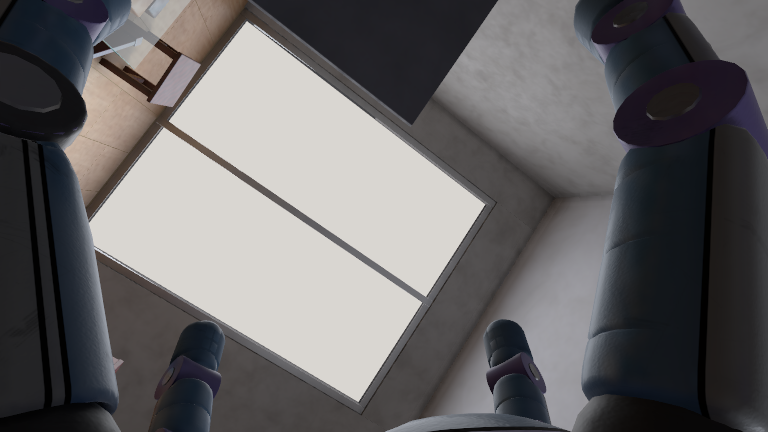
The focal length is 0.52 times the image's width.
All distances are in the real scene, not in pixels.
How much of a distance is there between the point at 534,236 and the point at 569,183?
20.03 inches

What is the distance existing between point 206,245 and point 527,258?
2.344 metres

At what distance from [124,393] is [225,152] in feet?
5.531

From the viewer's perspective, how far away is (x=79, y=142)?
2.040 meters

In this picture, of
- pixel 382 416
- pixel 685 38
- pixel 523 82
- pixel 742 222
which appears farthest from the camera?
pixel 382 416

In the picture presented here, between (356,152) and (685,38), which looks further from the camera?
(356,152)

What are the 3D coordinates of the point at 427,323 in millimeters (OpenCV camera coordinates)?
(329, 813, 3115)

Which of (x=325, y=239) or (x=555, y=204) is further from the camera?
(x=555, y=204)

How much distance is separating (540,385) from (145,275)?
3042 millimetres

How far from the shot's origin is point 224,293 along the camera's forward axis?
9.319 feet

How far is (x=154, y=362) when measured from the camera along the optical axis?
2.678 m

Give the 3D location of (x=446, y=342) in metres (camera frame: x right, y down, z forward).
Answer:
(0.478, 0.968, 3.153)

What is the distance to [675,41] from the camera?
3.44 inches

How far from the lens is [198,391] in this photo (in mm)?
171

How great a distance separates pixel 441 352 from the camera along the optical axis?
10.315 feet

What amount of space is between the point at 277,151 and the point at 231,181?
377 mm

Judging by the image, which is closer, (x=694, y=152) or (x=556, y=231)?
(x=694, y=152)

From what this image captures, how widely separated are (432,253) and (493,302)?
1.992ft

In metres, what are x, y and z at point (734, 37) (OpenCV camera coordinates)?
(1.172, -0.597, 1.377)

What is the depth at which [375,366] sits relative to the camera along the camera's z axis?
3.098m

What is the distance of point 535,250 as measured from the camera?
3139 mm

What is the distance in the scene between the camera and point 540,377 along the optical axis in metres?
0.194

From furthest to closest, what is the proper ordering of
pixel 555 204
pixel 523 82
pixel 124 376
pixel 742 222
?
pixel 555 204, pixel 124 376, pixel 523 82, pixel 742 222
